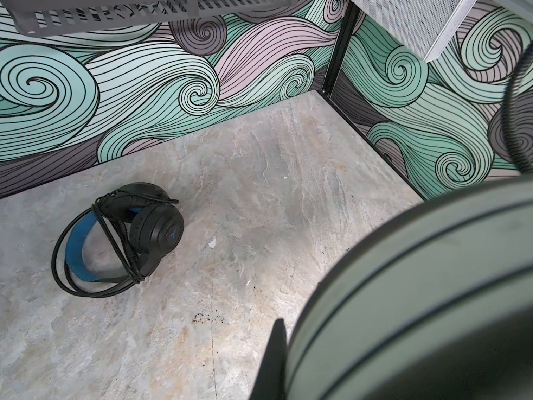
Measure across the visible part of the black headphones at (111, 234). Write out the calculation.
Actual size ≈ 17.8 cm
Edge pixels: (88, 208), (147, 275)
Apparent size = √((147 - 88)² + (275 - 208)²) = 89 px
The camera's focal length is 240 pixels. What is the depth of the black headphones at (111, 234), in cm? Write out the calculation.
Depth = focal length × actual size / apparent size = 240 × 17.8 / 89 = 48.0 cm
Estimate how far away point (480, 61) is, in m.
0.525
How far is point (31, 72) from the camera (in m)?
0.414
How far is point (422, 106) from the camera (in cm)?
66.5
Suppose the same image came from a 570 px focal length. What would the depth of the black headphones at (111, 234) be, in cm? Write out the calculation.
Depth = focal length × actual size / apparent size = 570 × 17.8 / 89 = 114.0 cm
